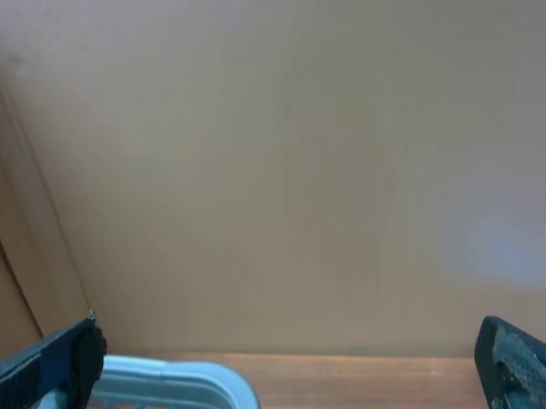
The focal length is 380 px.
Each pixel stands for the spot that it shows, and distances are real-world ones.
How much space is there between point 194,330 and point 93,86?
47.4cm

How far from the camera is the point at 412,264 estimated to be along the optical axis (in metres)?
0.606

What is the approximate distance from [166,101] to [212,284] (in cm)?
32.8

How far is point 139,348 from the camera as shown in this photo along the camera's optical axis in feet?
2.594

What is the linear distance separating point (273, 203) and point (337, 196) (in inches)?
4.07

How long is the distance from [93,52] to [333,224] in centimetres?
43.9

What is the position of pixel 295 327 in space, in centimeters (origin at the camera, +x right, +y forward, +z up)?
(4.2, 70.0, -22.9)

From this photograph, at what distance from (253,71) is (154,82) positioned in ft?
0.486

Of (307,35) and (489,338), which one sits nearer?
(489,338)

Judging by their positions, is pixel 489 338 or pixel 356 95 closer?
pixel 489 338

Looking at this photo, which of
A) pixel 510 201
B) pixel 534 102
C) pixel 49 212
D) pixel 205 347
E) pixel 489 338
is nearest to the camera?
pixel 489 338

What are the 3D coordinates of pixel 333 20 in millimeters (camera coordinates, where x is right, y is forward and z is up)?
(78, 483, 239)

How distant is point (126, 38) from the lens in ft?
1.759

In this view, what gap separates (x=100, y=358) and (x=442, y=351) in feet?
2.316

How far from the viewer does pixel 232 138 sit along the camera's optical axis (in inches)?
22.42

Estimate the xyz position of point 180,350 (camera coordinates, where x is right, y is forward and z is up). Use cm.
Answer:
(-18.8, 77.2, -29.8)

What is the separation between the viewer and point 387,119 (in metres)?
0.520

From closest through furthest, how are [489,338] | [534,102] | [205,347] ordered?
[489,338] < [534,102] < [205,347]

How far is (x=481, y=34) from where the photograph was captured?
1.506 ft

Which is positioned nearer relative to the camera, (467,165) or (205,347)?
(467,165)

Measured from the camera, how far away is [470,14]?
1.489 ft

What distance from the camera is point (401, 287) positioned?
62.7 centimetres

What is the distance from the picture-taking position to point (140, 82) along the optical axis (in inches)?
21.99
